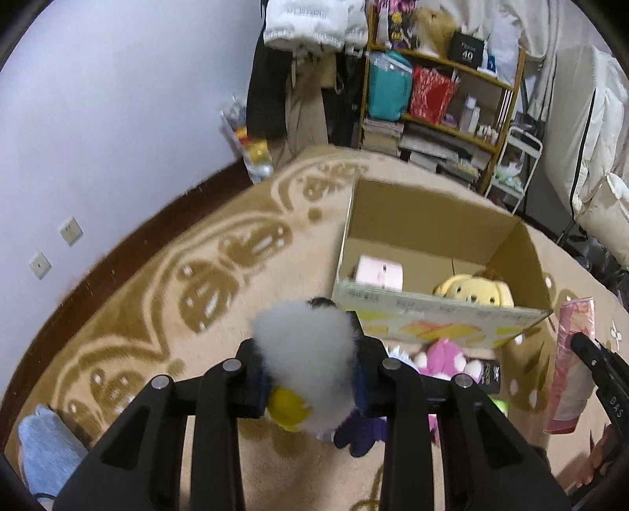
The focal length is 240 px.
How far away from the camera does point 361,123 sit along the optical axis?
1.02 metres

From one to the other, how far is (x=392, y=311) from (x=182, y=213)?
1172 mm

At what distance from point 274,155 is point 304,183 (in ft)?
2.50

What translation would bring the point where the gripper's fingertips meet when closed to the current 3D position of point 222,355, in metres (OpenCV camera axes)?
(-0.096, 0.073, 0.106)

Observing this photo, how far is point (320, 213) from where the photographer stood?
0.38 meters

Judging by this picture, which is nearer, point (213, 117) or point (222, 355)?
point (222, 355)

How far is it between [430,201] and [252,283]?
246 millimetres

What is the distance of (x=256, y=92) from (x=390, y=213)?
93.4 cm

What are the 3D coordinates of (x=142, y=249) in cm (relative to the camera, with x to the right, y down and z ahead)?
(-79.7, -3.7, 94.5)

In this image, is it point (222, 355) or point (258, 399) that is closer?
point (258, 399)

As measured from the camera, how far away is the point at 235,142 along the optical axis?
105.7cm

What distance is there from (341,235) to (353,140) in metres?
0.97

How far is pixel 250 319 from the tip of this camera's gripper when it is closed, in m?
0.16

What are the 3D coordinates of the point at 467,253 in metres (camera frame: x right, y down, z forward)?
(0.234, -0.005, 0.310)

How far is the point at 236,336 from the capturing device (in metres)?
0.26

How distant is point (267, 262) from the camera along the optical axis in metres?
0.33

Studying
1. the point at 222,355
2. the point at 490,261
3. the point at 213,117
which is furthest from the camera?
the point at 213,117

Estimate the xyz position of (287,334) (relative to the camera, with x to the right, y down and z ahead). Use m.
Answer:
(-0.008, 0.027, 0.082)

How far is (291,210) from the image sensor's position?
41.6 centimetres

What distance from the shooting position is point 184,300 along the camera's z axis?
0.29 metres

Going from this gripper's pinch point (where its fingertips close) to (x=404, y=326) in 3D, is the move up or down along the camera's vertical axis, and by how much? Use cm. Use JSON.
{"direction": "down", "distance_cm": 3.3}

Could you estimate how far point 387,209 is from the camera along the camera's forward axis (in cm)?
29.1

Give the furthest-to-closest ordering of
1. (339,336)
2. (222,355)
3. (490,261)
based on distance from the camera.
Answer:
(490,261)
(222,355)
(339,336)

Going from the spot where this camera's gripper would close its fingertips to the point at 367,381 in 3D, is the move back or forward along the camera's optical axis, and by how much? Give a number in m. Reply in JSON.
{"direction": "back", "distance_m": 0.058}

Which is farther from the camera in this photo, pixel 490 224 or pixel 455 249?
pixel 455 249

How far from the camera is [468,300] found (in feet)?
0.77

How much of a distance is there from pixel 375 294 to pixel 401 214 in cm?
15.1
